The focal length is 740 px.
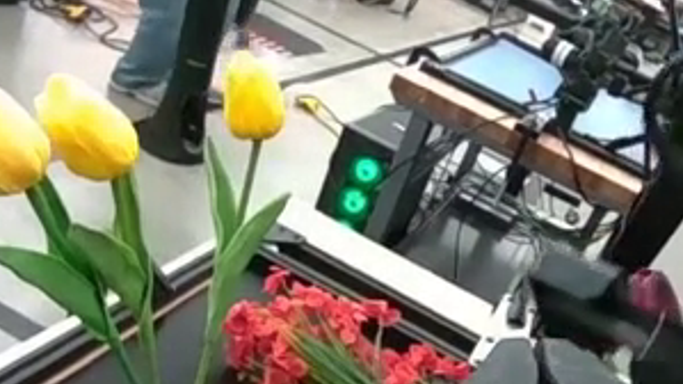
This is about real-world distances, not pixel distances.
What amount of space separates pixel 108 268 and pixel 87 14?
12.781 feet

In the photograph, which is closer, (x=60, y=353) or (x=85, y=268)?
(x=85, y=268)

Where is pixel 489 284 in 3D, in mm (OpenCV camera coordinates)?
(519, 322, 2520)

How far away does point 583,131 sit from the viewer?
1.827 meters

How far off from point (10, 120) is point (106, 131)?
3.8 centimetres

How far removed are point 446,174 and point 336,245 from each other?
186.0 cm

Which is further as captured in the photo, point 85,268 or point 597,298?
point 85,268

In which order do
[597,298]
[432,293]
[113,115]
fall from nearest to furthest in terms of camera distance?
[597,298], [113,115], [432,293]

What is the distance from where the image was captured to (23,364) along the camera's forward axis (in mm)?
613

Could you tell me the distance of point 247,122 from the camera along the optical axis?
420 millimetres

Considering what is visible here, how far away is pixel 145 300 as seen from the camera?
39.2cm

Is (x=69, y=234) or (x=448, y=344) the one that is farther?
(x=448, y=344)

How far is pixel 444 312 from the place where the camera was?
34.20 inches

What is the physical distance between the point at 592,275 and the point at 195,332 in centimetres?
51.3

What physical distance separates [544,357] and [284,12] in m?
5.010

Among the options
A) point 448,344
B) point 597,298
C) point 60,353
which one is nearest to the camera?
point 597,298

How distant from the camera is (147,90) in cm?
325.2

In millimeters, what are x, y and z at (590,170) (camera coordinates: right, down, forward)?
(581, -52, 1667)

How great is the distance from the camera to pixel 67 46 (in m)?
3.559

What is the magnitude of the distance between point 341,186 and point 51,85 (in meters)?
2.122

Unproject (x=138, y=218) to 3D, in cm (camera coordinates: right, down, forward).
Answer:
(-9.5, 1.4, 37.8)

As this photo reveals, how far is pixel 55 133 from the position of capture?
0.325 metres

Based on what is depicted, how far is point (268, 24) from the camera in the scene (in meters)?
4.656
